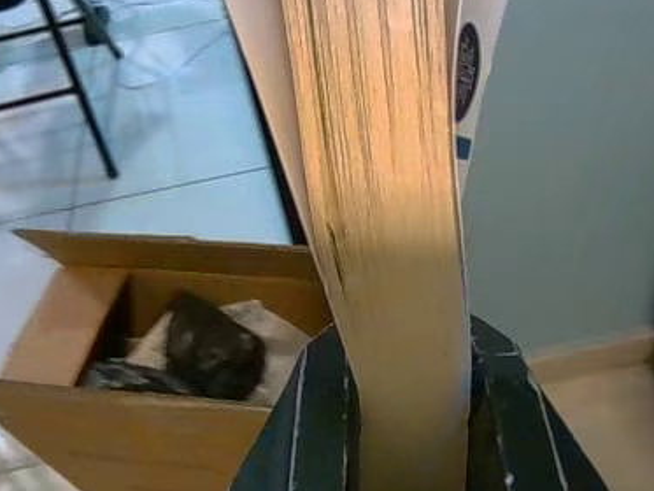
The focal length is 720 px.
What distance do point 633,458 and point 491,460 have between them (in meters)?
0.911

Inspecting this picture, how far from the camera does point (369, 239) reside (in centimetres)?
7.6

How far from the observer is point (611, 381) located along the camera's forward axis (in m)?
0.939

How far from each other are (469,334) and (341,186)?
21 millimetres

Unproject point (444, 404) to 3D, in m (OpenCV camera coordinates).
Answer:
(0.013, 0.017, 0.078)

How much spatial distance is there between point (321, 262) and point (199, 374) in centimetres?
69.9

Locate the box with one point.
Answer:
(106, 412)

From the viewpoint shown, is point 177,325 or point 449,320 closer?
point 449,320

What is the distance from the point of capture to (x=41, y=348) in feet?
2.501

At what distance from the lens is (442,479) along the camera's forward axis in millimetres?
80

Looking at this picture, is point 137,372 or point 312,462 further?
point 137,372

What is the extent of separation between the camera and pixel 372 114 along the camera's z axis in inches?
3.07

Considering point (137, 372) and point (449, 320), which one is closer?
point (449, 320)

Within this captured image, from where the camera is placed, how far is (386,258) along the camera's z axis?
3.00 inches

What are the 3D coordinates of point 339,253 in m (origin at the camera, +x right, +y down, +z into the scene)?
(0.001, 0.001, 0.077)

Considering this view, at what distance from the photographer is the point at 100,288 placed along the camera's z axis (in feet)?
2.582

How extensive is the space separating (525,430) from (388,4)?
1.86 inches

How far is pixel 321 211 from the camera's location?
0.077 meters
